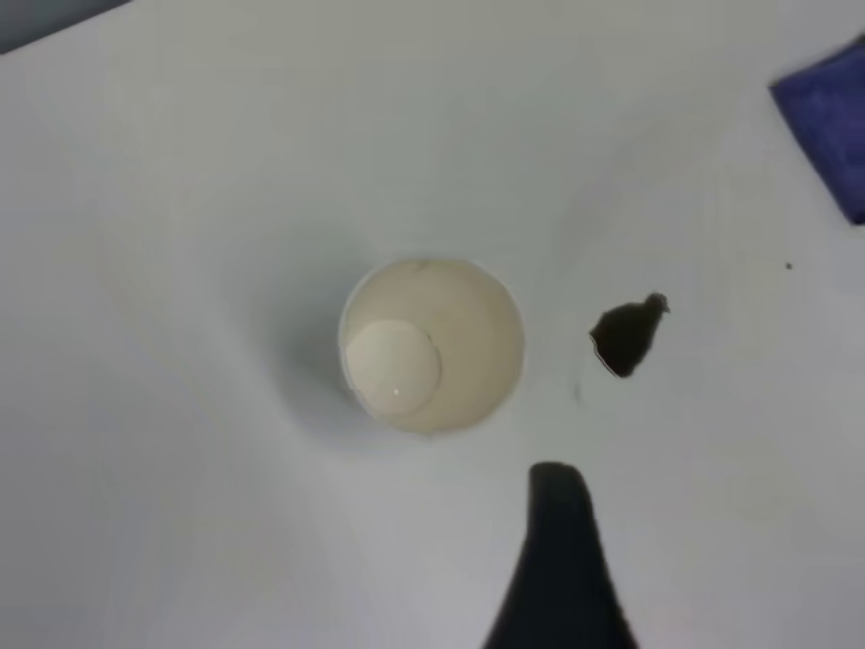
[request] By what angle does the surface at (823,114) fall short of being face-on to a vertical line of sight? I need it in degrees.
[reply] Around 17 degrees
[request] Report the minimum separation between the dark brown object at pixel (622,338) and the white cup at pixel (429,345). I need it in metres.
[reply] Around 0.052 m
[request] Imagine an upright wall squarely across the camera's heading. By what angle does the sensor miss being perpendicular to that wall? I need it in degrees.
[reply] Around 16 degrees
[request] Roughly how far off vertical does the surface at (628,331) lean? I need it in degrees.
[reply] Around 90 degrees
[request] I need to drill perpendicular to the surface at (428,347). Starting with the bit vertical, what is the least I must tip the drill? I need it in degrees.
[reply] Around 3 degrees
